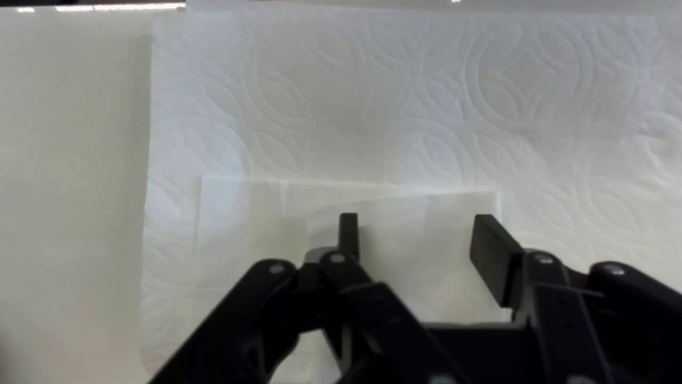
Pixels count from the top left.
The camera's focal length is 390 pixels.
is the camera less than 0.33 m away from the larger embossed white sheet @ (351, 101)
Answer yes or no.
Yes.
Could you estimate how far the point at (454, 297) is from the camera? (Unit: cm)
Approximately 18.2 cm.
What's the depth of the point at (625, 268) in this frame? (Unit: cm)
Approximately 11.6 cm.
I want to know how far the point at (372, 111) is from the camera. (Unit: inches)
Approximately 7.3 in.
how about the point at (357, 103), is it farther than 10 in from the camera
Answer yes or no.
No.
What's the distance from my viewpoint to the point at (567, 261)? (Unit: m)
Approximately 0.181 m.
